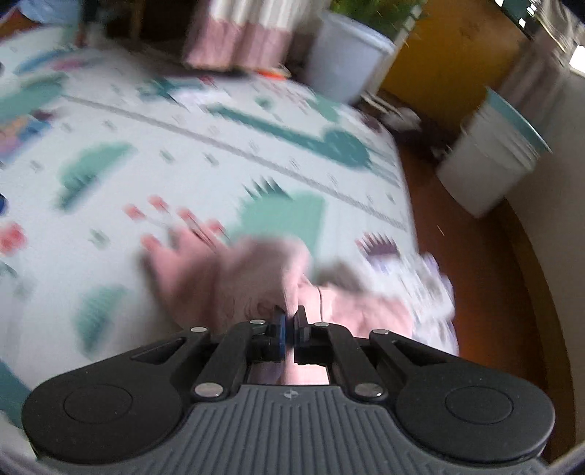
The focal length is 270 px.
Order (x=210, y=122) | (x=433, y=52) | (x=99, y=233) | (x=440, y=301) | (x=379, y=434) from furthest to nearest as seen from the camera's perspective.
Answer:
(x=433, y=52), (x=210, y=122), (x=440, y=301), (x=99, y=233), (x=379, y=434)

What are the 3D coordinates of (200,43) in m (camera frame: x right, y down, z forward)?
(-0.227, -0.527, 0.529)

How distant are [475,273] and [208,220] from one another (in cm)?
69.0

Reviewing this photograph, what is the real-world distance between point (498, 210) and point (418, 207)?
0.700 metres

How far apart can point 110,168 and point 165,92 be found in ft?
1.192

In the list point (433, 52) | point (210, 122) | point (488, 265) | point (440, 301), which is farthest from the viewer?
point (433, 52)

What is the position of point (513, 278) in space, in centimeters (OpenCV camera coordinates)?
(82.1, 11.3, 73.5)

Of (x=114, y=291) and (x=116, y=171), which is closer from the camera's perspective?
(x=114, y=291)

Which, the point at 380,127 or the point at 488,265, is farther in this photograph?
the point at 380,127

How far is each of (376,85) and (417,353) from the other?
4.351ft

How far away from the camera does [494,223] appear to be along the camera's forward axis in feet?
3.079

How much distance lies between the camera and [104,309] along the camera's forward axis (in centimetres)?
26.9

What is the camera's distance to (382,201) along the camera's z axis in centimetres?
62.8

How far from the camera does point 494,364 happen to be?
44.7 centimetres

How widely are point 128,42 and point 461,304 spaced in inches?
65.25

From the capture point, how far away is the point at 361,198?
60.0 centimetres

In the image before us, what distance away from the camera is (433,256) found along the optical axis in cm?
58.3

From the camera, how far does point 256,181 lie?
505mm

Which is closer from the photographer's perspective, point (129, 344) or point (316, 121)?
point (129, 344)

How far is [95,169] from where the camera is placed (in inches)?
15.08

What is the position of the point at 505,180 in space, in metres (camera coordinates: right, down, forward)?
(0.803, -0.247, 0.742)

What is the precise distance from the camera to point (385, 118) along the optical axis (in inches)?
41.72

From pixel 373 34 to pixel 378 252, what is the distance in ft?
2.884
